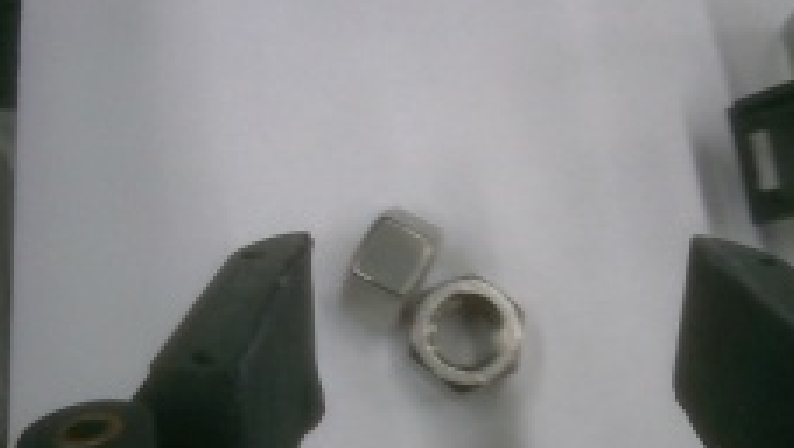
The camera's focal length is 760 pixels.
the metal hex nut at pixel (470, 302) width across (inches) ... 0.8
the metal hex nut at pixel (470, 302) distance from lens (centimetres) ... 14.7
